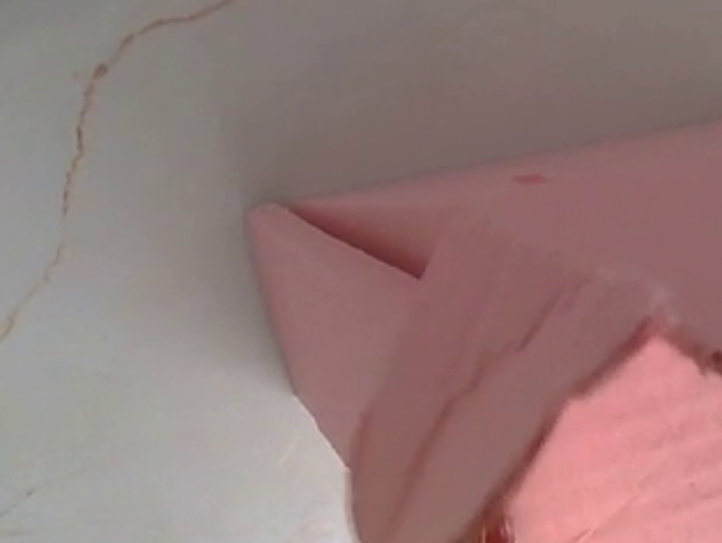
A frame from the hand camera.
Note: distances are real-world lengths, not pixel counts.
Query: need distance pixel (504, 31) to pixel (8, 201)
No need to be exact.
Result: 10 cm.
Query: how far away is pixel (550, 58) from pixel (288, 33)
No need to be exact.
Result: 6 cm.
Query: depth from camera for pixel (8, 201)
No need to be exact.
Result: 17 cm.
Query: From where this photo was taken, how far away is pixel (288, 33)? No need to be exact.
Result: 18 cm.
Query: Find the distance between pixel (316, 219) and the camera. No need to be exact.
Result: 17 cm.
